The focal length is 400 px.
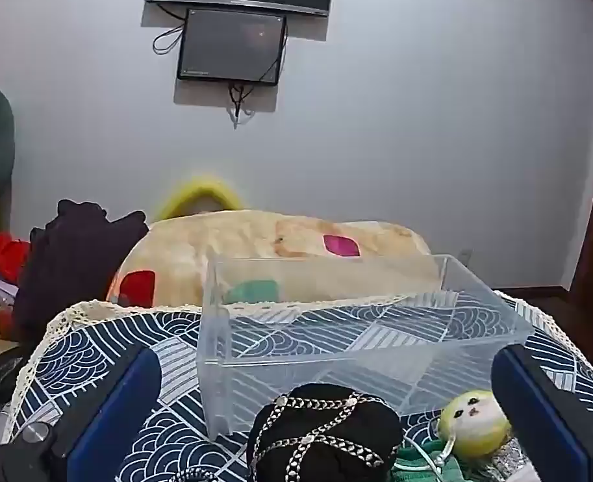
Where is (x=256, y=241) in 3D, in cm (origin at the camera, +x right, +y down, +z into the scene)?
(-8.5, 0.1, 83.6)

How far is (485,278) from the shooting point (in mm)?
1991

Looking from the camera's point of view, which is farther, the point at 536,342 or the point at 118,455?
the point at 536,342

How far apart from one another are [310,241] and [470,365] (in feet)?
2.047

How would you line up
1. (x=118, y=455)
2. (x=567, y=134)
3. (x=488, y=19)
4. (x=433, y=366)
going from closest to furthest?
(x=118, y=455) → (x=433, y=366) → (x=488, y=19) → (x=567, y=134)

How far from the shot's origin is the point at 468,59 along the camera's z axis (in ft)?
5.200

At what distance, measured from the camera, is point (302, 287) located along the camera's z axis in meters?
0.404

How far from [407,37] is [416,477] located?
5.625 feet

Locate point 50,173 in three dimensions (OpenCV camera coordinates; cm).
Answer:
(-105.7, -28.2, 145.5)

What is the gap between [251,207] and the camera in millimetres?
1663

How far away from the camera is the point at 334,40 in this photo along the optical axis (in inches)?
58.37

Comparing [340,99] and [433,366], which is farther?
[340,99]

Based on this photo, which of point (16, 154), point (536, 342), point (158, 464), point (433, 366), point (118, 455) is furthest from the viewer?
point (16, 154)

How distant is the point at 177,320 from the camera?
0.404 metres

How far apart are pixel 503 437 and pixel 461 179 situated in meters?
1.745

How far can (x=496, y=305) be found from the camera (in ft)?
1.045

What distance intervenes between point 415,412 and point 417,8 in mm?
1718

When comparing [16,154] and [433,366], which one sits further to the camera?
[16,154]

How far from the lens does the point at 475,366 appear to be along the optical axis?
0.884 ft

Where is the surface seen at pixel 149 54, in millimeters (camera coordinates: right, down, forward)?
(-594, -729, 1386)

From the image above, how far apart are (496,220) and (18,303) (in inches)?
79.68

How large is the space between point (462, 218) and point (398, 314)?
1.593 meters

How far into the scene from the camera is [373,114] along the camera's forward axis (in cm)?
160.9
